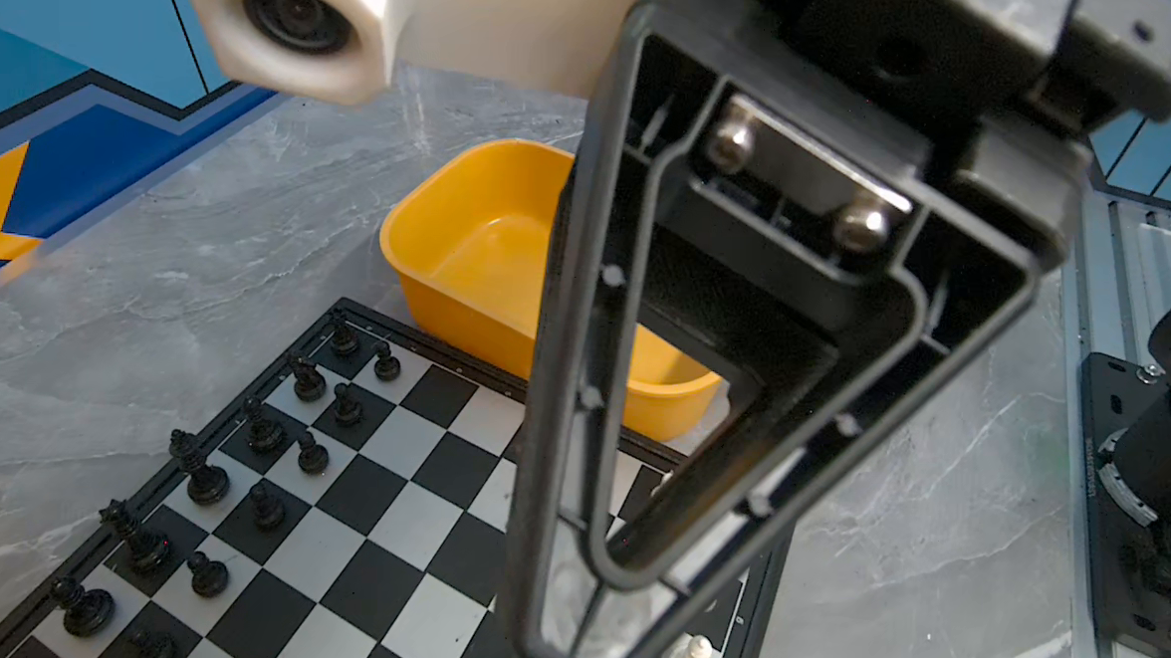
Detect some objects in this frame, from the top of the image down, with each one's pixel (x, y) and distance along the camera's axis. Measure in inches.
1. yellow plastic container: [467, 249]; 20.4 in
2. black chess piece: [266, 435]; 14.8 in
3. black chess piece: [208, 484]; 13.9 in
4. black chess piece: [268, 509]; 13.6 in
5. black chess piece: [148, 548]; 12.9 in
6. black chess piece: [210, 576]; 12.7 in
7. black chess piece: [87, 611]; 12.1 in

